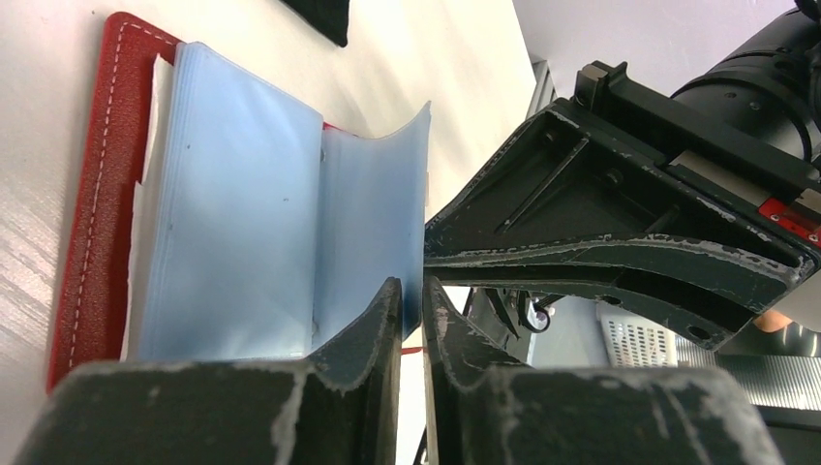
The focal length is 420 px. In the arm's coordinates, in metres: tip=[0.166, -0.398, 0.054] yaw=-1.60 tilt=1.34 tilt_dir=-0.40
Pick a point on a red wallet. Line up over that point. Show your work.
Red wallet: at (92, 304)
Where the gripper would land: (338, 293)
Gap right in the picture ≈ -0.080 m
Gap up in the picture ≈ -0.010 m
Picture right, in the arm's axes = (cos(yaw), sin(yaw)) = (cos(-1.60), sin(-1.60)) = (-0.029, -1.000)
Picture up, in the arm's axes = (-sin(yaw), cos(yaw)) = (1.000, -0.029)
Move = gap right · picture right + gap up · picture up = -0.080 · (-0.029, -1.000) + (-0.010) · (1.000, -0.029) = (-0.008, 0.080) m
Target = tip + move = (0.166, -0.398) + (-0.008, 0.080) = (0.158, -0.318) m
Distance to move = √((-0.008)² + 0.080²) = 0.080 m
Lined up before moving (within 0.02 m)? 0.080 ≥ 0.02, so no
